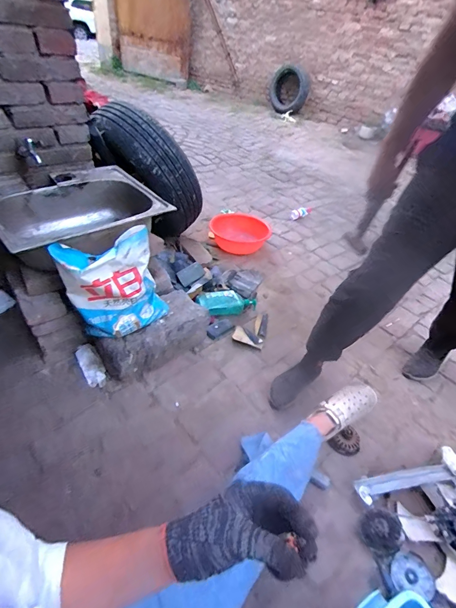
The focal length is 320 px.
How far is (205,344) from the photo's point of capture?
52.78 inches

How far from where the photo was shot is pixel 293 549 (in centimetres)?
31.4

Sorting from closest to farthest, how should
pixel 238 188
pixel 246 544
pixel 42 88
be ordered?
pixel 246 544, pixel 42 88, pixel 238 188

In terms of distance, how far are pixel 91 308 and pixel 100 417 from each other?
35.8 centimetres

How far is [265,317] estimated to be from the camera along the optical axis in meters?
1.52

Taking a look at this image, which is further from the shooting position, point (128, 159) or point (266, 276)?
point (266, 276)

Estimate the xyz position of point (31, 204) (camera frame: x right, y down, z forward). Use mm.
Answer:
(-719, -363, 1176)

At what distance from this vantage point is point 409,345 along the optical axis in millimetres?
1461

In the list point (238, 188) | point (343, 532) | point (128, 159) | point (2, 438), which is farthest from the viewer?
point (238, 188)

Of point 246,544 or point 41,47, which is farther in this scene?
point 41,47

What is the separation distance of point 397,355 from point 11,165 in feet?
5.59

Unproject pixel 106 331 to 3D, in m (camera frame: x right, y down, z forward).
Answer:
(-0.390, 0.088, 1.030)

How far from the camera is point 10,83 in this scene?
1.06 meters

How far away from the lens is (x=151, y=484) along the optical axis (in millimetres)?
938

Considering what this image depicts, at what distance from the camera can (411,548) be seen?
2.780ft

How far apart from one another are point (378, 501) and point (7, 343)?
1361 mm

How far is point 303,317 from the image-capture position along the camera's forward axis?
5.120ft

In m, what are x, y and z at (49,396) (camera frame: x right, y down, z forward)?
(-0.601, 0.312, 1.083)

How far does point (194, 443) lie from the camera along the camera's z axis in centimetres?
103.9

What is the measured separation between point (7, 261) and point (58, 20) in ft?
2.86

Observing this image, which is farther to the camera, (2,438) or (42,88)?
(42,88)

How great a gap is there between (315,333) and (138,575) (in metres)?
0.91

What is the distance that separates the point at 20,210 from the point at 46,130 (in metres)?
0.30
